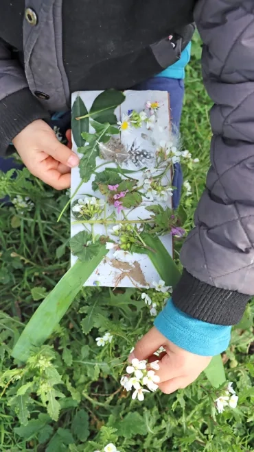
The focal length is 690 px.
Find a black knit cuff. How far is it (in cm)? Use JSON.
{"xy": [209, 301], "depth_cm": 67.3}
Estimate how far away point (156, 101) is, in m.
0.793
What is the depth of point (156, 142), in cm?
78.0
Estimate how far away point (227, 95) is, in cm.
64.8
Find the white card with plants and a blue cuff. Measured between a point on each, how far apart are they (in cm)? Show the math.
White card with plants: pixel (124, 185), depth ≈ 74.3 cm
Blue cuff: pixel (192, 332), depth ≈ 68.1 cm
Offset in the image plane ≈ 16.3 cm
Depth offset = 74.3 − 68.1 = 6.2 cm
Straight-line distance = √(offset in the image plane² + depth offset²) = √(16.3² + 6.2²) = 17.4 cm
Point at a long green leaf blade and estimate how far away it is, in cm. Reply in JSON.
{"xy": [55, 307], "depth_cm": 75.4}
